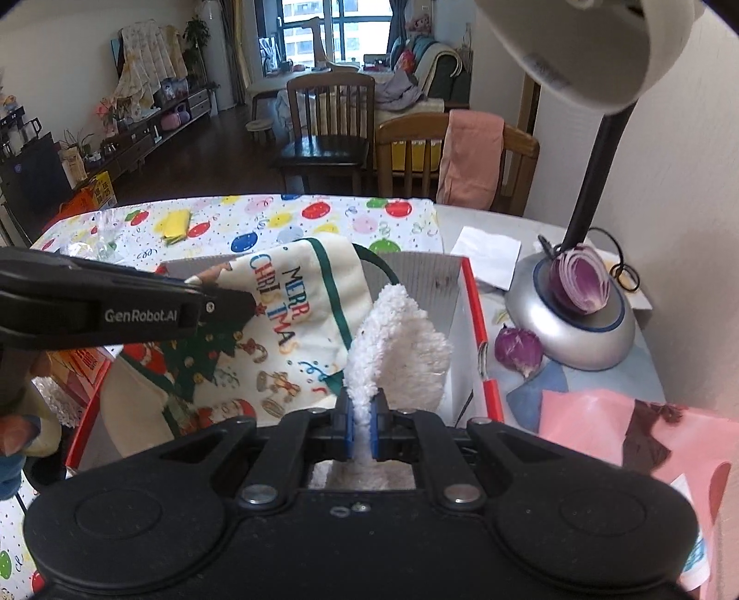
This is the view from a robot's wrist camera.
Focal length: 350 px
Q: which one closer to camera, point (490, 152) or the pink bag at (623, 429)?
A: the pink bag at (623, 429)
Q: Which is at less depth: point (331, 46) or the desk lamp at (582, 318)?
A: the desk lamp at (582, 318)
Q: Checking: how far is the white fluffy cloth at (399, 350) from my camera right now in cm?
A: 15.4 cm
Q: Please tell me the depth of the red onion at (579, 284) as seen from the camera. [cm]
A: 28.9 cm
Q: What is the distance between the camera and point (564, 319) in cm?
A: 31.0 cm
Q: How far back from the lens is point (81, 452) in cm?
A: 16.2 cm
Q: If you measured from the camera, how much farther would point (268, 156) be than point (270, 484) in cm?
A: 240.9 cm
